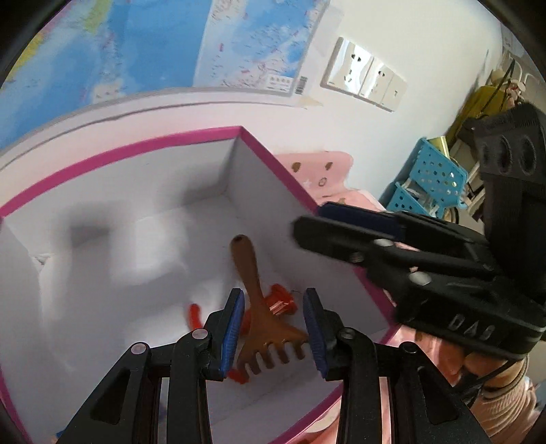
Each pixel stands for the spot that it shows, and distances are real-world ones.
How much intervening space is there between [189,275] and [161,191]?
0.099 meters

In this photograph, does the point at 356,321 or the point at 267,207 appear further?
the point at 267,207

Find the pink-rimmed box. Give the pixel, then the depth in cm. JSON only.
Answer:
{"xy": [191, 137], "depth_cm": 17.6}

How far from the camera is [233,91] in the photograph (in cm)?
18.9

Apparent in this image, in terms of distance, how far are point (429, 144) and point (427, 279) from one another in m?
0.752

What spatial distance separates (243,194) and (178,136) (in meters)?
0.100

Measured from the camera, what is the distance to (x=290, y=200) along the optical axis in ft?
0.591

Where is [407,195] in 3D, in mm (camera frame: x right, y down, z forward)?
(504, -165, 669)

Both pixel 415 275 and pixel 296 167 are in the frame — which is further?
pixel 296 167

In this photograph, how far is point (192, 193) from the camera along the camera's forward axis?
0.784ft

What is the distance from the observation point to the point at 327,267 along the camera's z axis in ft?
0.560

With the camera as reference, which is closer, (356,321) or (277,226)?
(356,321)

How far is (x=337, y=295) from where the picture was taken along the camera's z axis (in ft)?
0.556

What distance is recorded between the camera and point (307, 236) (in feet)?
0.349

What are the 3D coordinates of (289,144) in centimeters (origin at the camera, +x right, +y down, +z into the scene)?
(2.5, -14.8, 30.4)

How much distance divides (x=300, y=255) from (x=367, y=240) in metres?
0.107

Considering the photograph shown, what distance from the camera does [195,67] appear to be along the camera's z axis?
0.467 ft

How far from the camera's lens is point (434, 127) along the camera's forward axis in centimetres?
53.4
